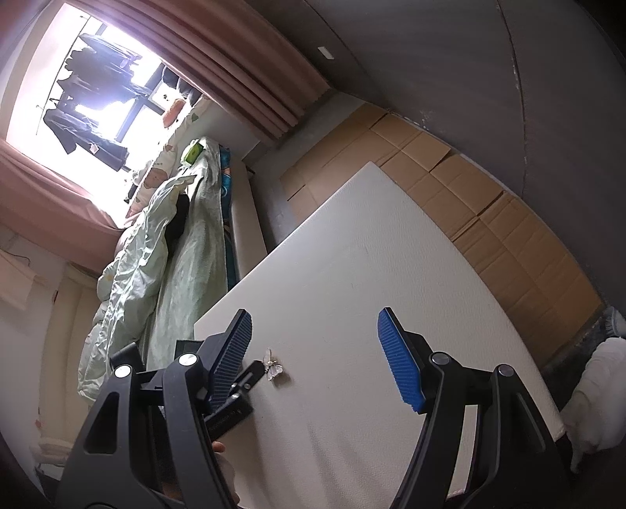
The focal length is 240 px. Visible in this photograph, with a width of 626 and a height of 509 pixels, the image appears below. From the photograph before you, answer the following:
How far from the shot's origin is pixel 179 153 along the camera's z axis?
1.412m

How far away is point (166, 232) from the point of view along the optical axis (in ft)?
2.321

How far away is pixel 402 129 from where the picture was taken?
0.889 meters

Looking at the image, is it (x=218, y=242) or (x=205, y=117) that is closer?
(x=218, y=242)

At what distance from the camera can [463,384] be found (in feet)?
0.190

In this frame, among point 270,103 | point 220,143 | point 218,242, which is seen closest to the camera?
point 218,242

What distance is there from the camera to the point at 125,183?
6.485ft

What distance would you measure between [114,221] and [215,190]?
1.279 meters

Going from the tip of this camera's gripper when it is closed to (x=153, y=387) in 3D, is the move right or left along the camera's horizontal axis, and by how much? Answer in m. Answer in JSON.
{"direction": "left", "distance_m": 0.059}

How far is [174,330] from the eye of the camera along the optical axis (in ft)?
1.627

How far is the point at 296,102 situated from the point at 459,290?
1.572 metres

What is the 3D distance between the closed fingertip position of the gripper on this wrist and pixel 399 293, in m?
0.108

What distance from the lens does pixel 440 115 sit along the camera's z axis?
0.606 metres

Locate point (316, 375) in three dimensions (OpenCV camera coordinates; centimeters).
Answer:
(0.2, 12.9, 22.5)

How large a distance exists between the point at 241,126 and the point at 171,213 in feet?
3.323

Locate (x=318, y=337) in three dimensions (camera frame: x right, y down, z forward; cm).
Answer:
(0.5, 9.2, 24.4)

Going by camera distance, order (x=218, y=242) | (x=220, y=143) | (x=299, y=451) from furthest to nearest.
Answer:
(x=220, y=143) → (x=218, y=242) → (x=299, y=451)

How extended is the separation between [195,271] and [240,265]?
7.22 inches

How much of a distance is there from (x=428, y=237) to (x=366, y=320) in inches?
3.82

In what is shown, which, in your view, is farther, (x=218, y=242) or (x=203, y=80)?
(x=203, y=80)

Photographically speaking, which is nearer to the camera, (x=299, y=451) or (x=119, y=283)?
(x=299, y=451)

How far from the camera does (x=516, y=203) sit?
497mm

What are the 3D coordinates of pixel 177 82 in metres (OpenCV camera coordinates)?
(-0.983, -1.213, 1.207)

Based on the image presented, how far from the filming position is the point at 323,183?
1.076m

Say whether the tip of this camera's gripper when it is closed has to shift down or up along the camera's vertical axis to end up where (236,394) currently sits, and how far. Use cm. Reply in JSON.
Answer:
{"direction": "down", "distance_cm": 7.6}

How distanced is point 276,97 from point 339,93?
0.434 meters

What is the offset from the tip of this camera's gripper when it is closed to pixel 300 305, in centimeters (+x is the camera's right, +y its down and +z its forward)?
(-1.7, 2.8, 14.9)
